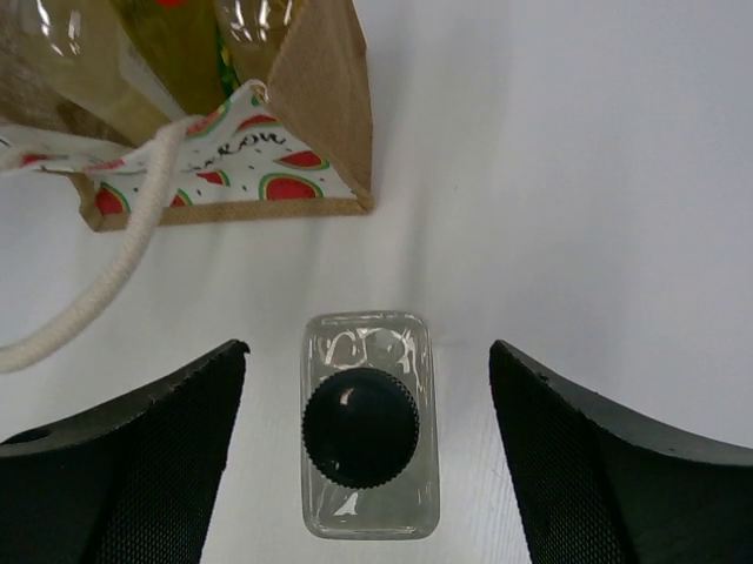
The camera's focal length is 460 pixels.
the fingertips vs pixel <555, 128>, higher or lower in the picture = lower
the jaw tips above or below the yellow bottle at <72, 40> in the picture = below
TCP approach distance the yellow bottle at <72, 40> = 0.15 m
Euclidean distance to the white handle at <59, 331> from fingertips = 0.11 m
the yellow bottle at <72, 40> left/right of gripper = left
